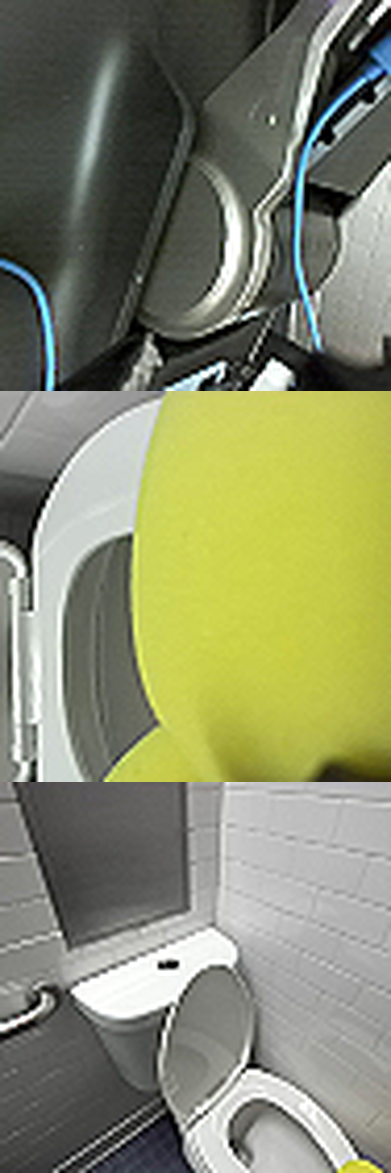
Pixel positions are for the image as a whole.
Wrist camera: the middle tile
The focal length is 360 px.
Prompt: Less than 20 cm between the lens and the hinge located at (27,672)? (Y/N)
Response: N

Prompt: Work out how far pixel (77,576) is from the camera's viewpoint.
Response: 38.0 cm

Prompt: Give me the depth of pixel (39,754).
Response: 41.1 cm

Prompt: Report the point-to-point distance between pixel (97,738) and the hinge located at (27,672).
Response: 11.5 cm

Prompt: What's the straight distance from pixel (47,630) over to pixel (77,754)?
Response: 13.6 cm

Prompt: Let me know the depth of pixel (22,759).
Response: 42.1 cm

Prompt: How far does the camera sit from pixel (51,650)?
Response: 40.4 cm

